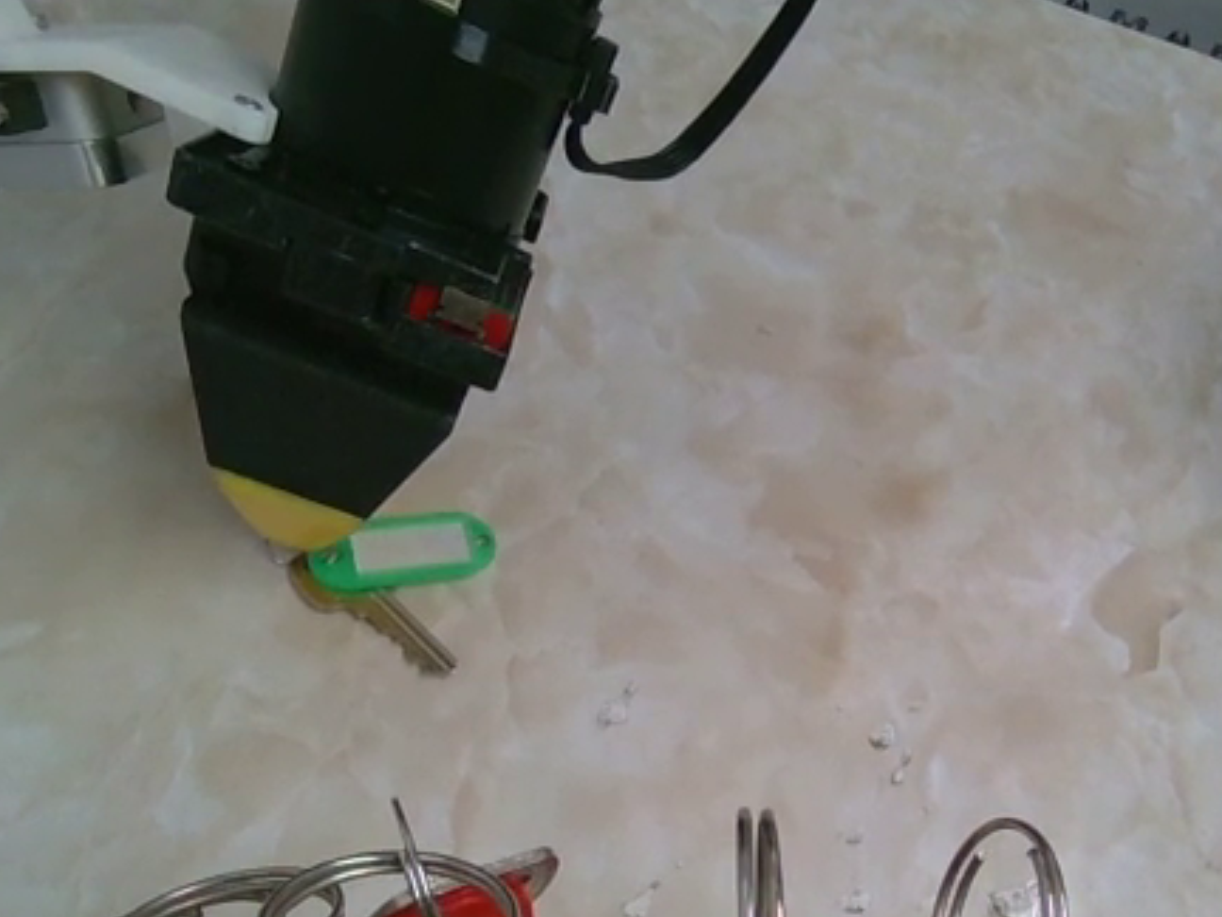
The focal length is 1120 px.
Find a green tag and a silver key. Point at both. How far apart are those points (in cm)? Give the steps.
Green tag: at (448, 544), depth ≈ 29.2 cm
Silver key: at (380, 612), depth ≈ 28.9 cm
Offset across the image ≈ 2.5 cm
Depth offset = 29.2 - 28.9 = 0.3 cm
Total distance = √(offset across the image² + depth offset²) = √(2.5² + 0.3²) = 2.5 cm
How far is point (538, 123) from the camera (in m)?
0.219
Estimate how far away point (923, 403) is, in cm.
37.2
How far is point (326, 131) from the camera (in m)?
0.212
